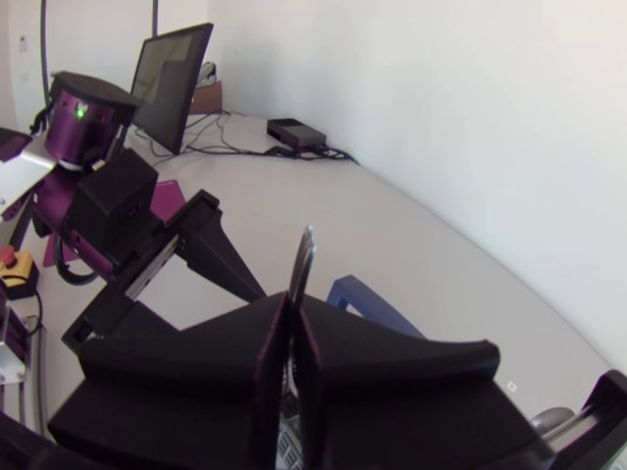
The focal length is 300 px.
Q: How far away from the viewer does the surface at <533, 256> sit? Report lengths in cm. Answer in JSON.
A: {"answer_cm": 53.0}
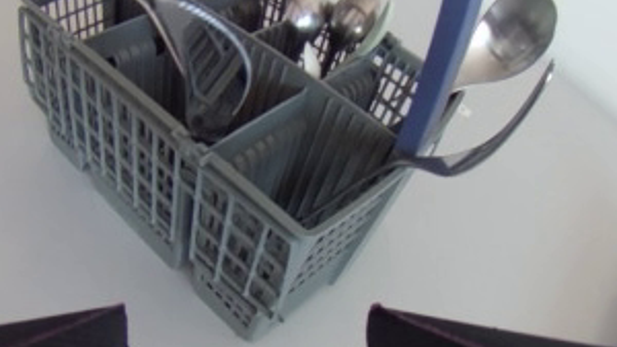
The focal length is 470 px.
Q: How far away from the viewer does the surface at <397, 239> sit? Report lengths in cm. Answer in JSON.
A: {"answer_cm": 32.6}
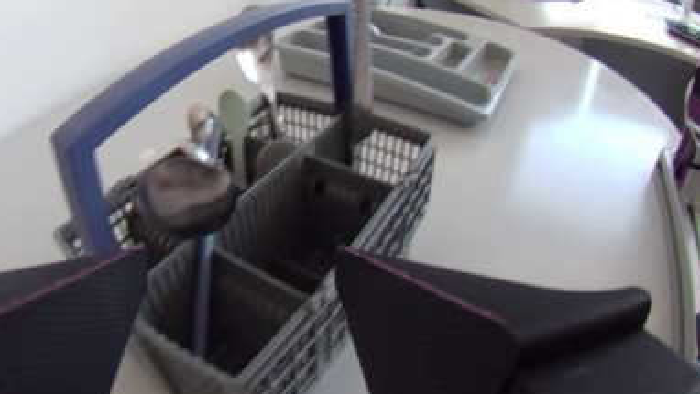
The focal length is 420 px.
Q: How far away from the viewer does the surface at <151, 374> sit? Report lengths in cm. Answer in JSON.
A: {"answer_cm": 25.2}
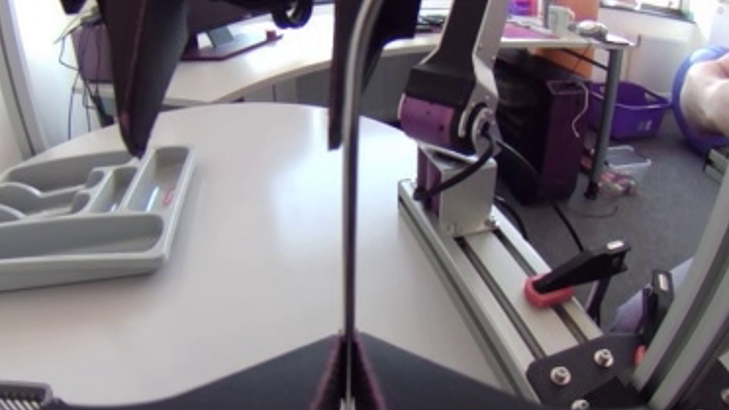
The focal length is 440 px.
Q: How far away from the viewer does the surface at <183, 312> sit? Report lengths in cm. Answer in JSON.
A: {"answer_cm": 38.7}
